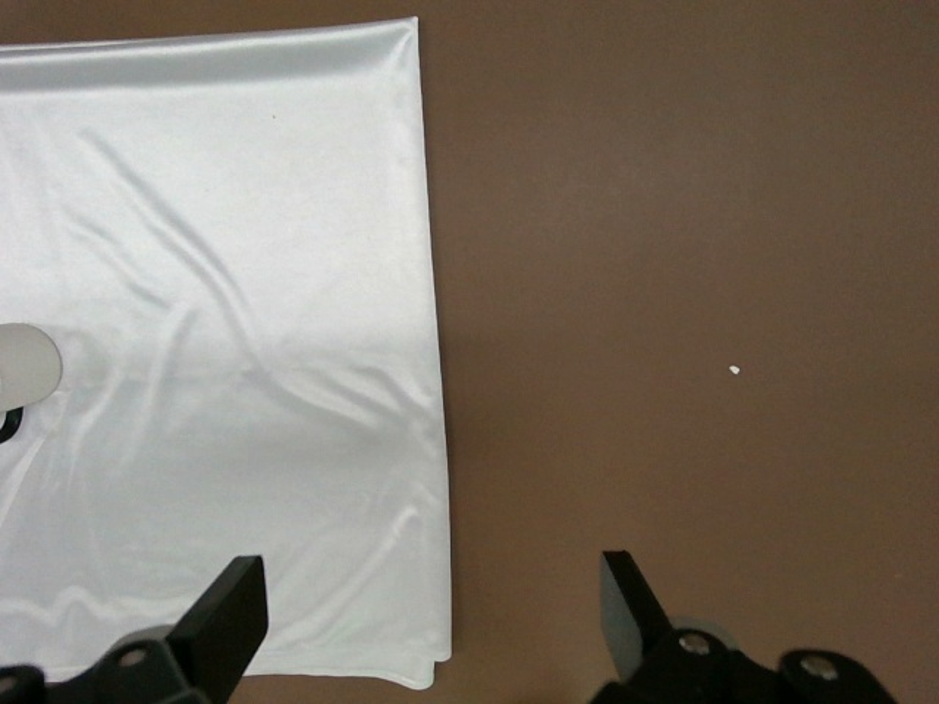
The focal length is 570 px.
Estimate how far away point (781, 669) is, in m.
0.099
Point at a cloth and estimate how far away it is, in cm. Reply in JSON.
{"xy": [219, 292], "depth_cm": 59.2}
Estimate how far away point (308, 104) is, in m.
0.553
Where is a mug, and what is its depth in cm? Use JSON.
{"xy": [27, 365], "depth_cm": 59.6}
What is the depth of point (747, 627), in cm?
62.8
